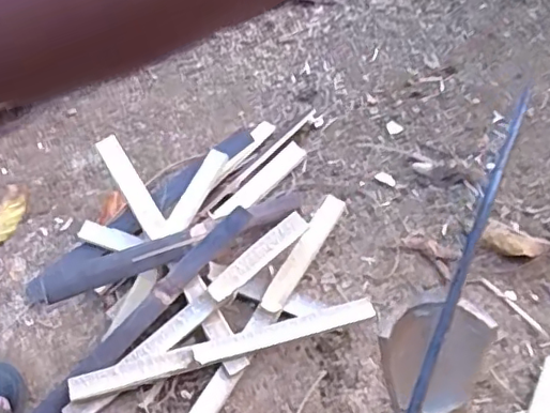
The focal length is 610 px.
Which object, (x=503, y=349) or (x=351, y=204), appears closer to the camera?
(x=503, y=349)

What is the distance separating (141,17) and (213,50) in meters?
0.722

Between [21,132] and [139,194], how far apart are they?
26.2 centimetres

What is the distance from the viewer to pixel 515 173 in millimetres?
794

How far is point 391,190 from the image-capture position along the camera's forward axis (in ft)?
2.572

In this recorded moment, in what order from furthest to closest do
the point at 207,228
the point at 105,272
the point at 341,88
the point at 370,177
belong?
the point at 341,88
the point at 370,177
the point at 207,228
the point at 105,272

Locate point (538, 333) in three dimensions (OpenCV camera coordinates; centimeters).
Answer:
(28.1, 13.5, 67.6)

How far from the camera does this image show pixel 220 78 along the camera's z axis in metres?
0.905

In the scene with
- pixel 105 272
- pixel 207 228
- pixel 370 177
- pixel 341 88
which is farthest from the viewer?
pixel 341 88

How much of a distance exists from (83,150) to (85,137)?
2.2 centimetres

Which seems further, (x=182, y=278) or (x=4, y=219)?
(x=4, y=219)

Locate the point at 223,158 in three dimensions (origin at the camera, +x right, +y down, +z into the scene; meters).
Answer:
(-0.064, -0.059, 0.745)

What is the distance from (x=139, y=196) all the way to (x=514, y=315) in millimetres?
442

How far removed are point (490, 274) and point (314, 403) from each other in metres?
0.257

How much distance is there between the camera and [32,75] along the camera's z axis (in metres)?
0.247

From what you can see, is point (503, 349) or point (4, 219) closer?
point (503, 349)

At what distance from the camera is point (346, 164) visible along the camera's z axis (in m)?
0.806

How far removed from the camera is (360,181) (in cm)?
79.1

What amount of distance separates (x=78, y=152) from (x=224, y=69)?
25.1 cm

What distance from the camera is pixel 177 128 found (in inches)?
33.31

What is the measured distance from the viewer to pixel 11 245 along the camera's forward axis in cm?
74.4

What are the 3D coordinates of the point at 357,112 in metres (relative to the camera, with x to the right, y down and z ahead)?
(0.115, -0.131, 0.857)

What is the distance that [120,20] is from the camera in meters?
0.231
